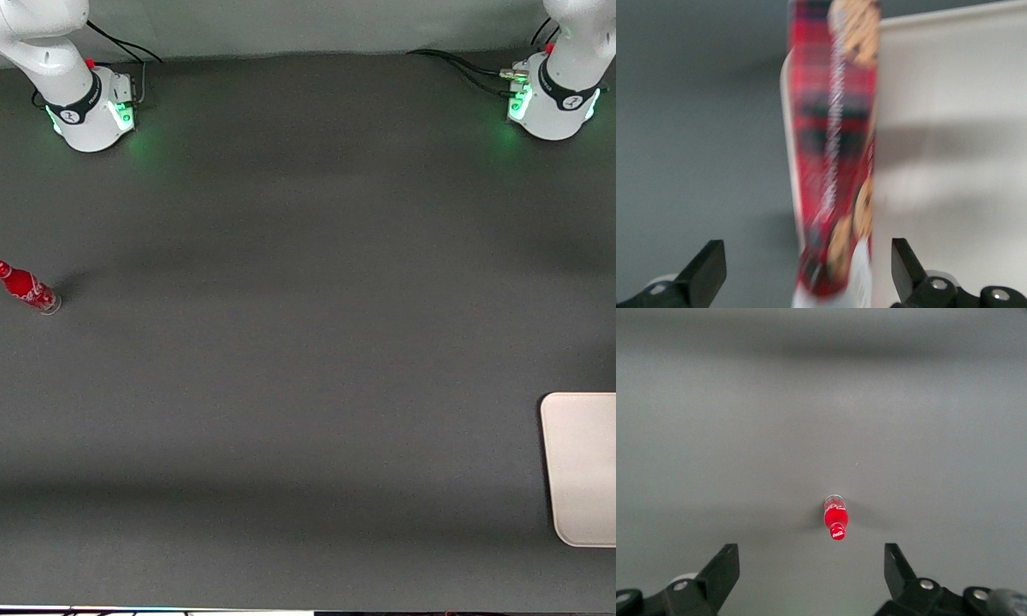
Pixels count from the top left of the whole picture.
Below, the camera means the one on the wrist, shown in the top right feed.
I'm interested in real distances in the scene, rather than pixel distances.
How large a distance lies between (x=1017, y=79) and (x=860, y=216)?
0.481ft

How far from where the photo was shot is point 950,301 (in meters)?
0.094

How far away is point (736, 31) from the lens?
22.3cm

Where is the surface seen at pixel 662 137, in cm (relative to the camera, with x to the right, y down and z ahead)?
(-13.7, -1.4, 24.7)

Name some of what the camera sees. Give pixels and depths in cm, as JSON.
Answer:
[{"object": "box", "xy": [837, 146], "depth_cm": 14.3}]

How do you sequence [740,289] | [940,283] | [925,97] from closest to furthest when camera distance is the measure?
[940,283] → [925,97] → [740,289]

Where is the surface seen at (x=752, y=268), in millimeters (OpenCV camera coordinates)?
(-59, 99, 248)

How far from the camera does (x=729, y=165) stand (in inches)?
9.42

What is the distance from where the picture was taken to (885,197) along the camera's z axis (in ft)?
0.719

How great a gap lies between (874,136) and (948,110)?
7.4 centimetres

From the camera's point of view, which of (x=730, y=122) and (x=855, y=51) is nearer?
(x=855, y=51)

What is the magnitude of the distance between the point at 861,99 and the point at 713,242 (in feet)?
0.336

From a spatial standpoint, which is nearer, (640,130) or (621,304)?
(621,304)

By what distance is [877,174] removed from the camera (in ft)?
0.712

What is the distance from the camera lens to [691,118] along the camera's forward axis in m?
0.240

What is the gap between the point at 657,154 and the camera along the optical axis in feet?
0.821

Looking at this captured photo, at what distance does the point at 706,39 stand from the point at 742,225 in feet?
0.509

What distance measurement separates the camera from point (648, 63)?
240mm
